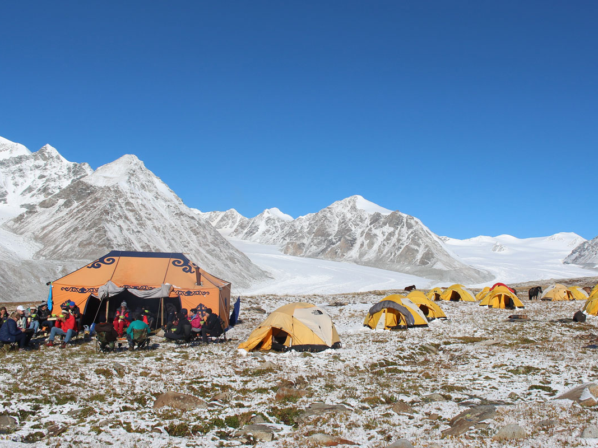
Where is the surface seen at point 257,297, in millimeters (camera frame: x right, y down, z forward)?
(-3578, 6613, 42802)

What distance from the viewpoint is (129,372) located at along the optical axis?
14312 mm

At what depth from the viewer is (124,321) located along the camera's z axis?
20055 mm

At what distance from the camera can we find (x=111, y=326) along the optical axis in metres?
17.8

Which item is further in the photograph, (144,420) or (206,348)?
(206,348)

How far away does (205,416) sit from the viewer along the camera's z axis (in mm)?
10505

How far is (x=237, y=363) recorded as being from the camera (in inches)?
622

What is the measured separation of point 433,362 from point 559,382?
4.59m

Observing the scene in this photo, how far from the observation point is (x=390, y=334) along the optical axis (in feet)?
74.7

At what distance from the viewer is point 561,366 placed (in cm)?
1456

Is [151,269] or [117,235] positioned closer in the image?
[151,269]

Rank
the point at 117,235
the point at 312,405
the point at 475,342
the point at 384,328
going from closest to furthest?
the point at 312,405, the point at 475,342, the point at 384,328, the point at 117,235

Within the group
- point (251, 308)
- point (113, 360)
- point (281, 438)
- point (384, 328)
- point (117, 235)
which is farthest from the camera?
point (117, 235)

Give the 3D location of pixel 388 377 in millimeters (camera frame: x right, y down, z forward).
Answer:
(2779, 4749, 14192)

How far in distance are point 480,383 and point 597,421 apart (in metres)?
4.45

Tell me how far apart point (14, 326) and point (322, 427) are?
1316cm

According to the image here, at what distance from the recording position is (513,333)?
72.4 feet

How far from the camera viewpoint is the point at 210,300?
79.6ft

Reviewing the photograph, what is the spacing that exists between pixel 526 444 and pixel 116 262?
22379 mm

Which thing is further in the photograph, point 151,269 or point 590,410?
point 151,269

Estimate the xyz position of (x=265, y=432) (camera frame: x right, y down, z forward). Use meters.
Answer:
(-0.62, 4.13, 9.38)

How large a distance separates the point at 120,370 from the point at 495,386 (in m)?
10.7

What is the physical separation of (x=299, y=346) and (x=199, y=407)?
7.29 m
